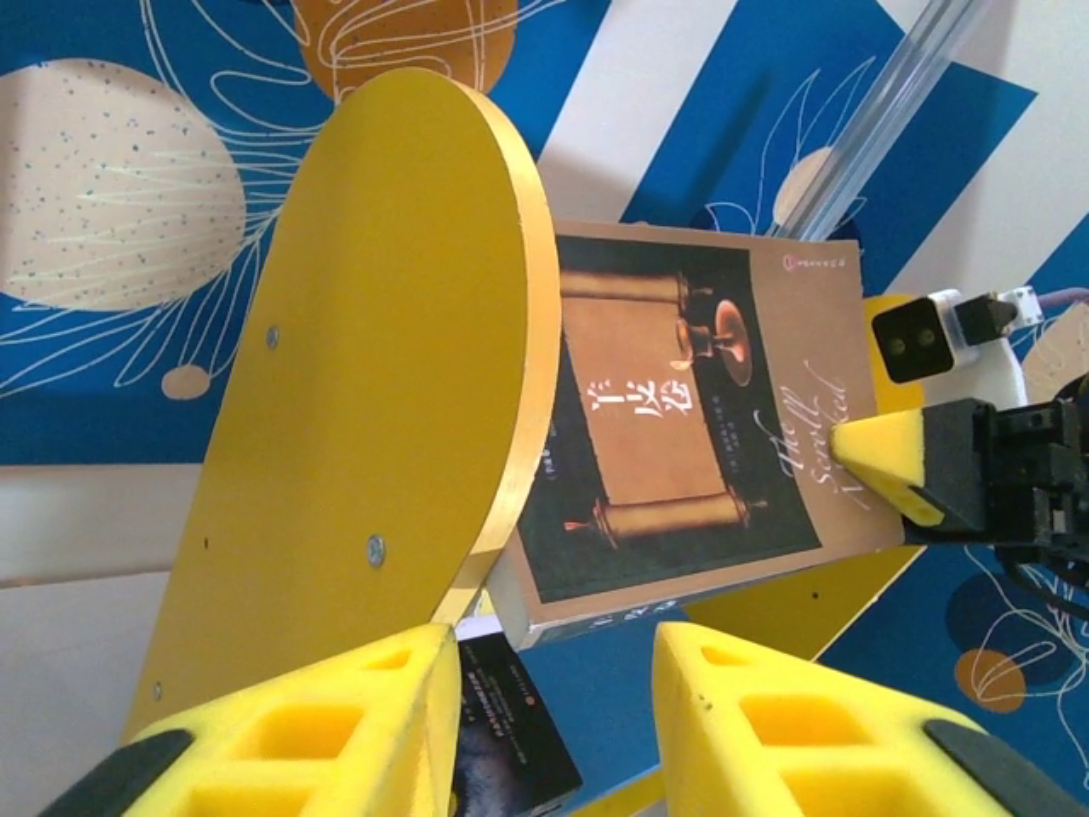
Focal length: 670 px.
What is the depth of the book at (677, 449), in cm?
26.3
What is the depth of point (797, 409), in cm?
29.4
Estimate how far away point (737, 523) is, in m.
0.255
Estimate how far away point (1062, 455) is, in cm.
28.7
